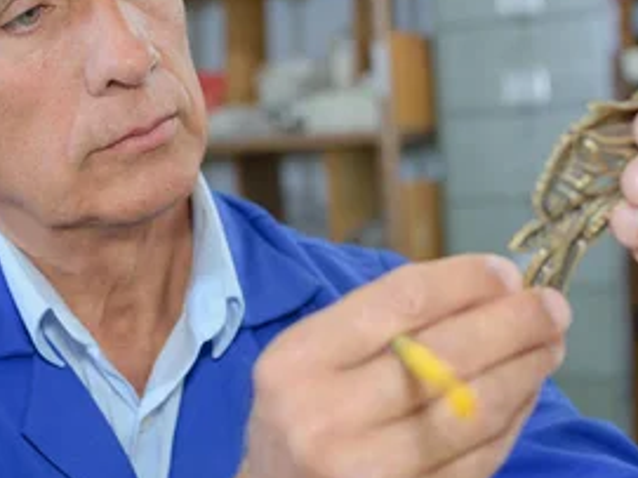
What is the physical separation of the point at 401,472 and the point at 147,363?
0.63m

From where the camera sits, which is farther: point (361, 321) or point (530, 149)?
point (530, 149)

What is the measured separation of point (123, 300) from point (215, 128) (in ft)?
9.11

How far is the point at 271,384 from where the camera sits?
642mm

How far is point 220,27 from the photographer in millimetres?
4581

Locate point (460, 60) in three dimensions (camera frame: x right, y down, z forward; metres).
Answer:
(0.42, -0.54, 3.64)

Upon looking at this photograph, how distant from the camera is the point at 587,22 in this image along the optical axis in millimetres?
3473

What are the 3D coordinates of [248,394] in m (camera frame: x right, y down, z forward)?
(-0.07, 0.15, 1.19)

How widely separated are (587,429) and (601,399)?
2.44 meters

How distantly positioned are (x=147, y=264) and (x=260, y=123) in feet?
9.03

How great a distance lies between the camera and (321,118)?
12.6 ft

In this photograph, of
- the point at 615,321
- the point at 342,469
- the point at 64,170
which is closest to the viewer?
the point at 342,469

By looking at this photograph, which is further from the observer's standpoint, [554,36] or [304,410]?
[554,36]

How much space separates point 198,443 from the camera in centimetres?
114

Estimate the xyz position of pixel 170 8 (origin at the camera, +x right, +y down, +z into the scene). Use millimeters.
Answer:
(-149, -232, 1206)

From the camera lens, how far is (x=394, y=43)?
3694 millimetres

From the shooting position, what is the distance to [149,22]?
3.85 ft

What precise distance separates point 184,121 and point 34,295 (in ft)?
0.73

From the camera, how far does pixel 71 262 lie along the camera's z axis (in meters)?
1.21

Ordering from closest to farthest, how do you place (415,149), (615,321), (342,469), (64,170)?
1. (342,469)
2. (64,170)
3. (615,321)
4. (415,149)

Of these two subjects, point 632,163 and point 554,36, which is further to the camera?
point 554,36

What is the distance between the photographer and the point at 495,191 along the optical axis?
365cm

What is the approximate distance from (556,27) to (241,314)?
2.51 meters
